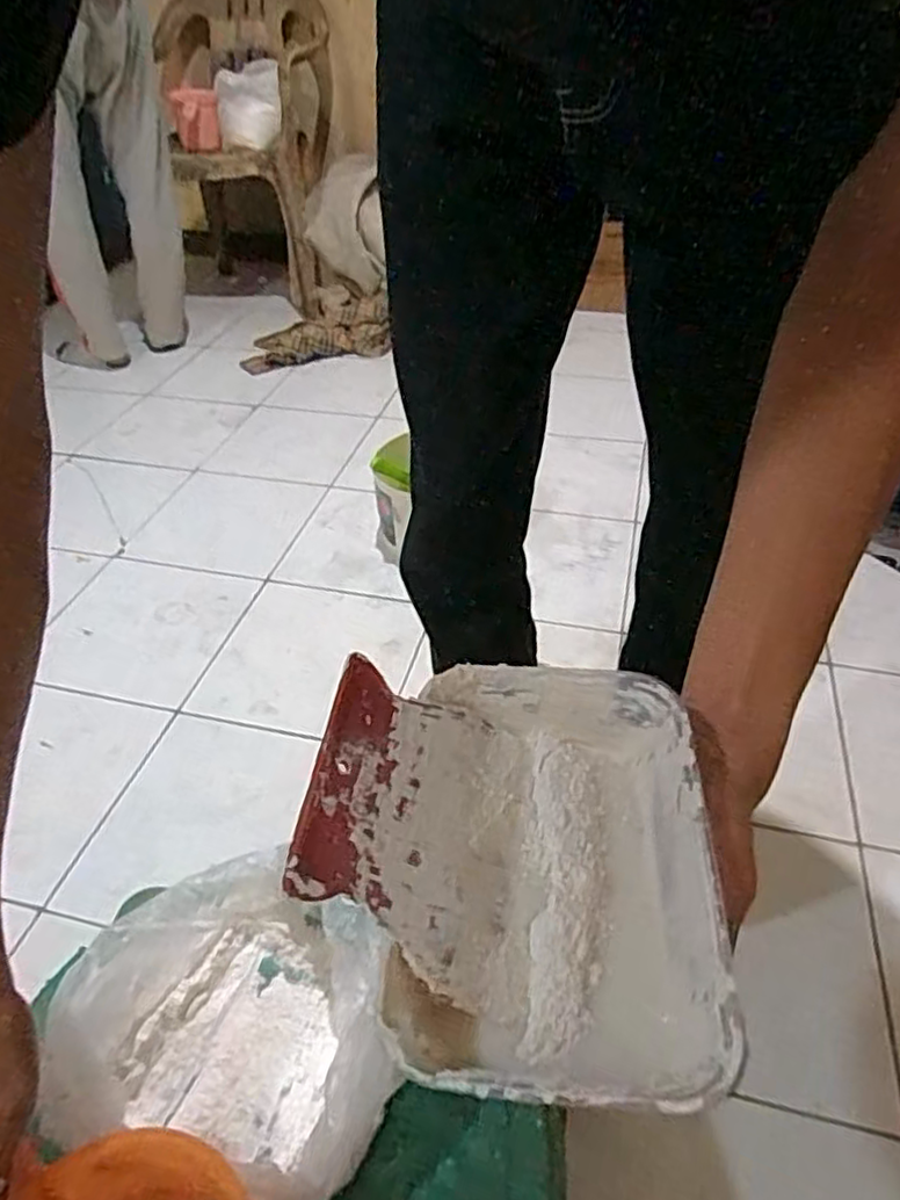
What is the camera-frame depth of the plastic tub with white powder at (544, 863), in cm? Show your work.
Opposite edges: (563, 667), (563, 1105)
Actual size across the line of sight: about 17.6 cm
Size in the image = 1105 - 667 = 438 px
Focal length: about 750 px
Distance = focal length * actual size / size in the image = 750 * 17.6 / 438 = 30.1 cm
